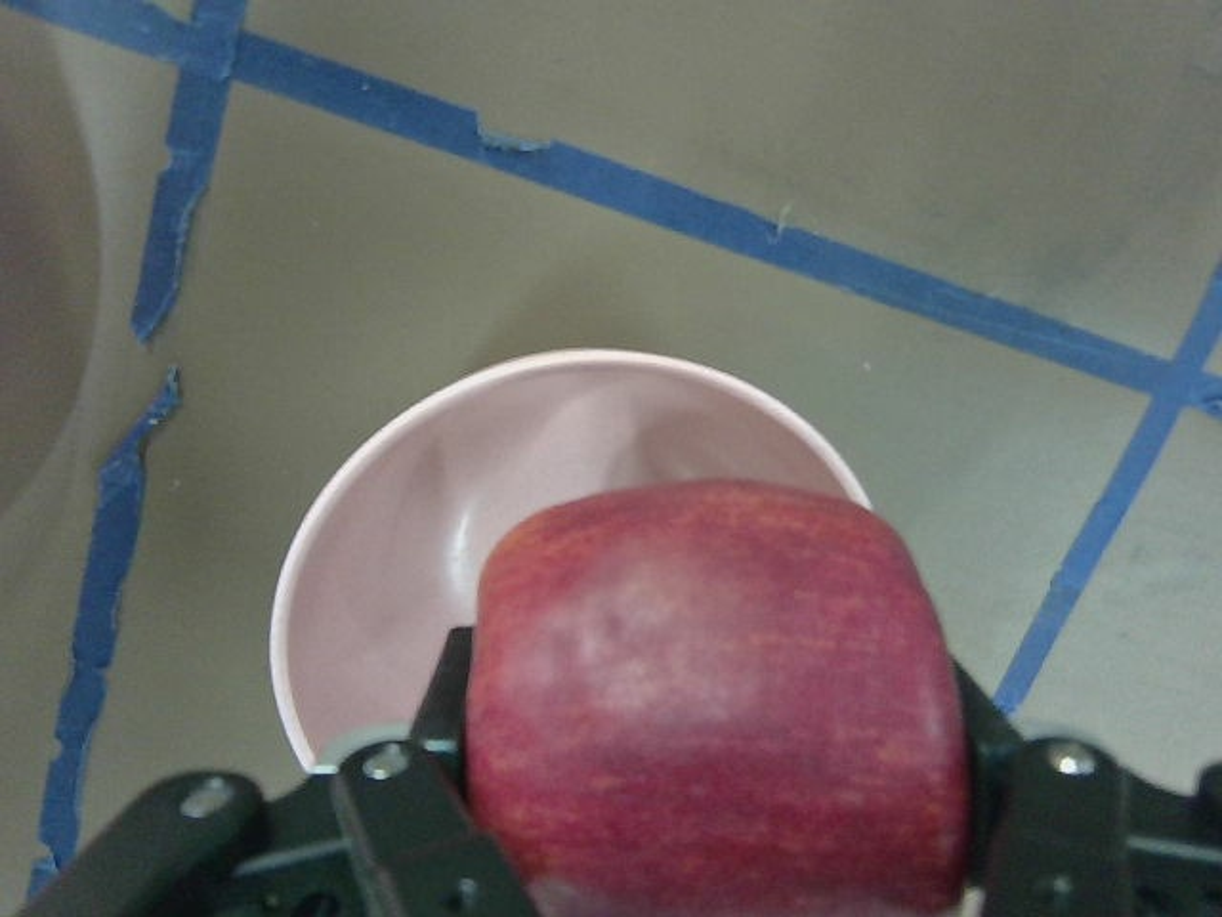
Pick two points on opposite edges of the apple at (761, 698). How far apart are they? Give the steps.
Physical size: about 6.5 cm
Edge pixels: (468, 698), (957, 698)
Apparent size = 957 - 468 = 489 px
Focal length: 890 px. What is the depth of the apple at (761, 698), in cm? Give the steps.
Depth = focal length * physical size / apparent size = 890 * 6.5 / 489 = 11.8 cm
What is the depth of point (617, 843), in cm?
11.1
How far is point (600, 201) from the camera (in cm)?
19.8
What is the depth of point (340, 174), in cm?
19.0
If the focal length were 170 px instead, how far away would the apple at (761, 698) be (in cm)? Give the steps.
Depth = focal length * physical size / apparent size = 170 * 6.5 / 489 = 2.3 cm
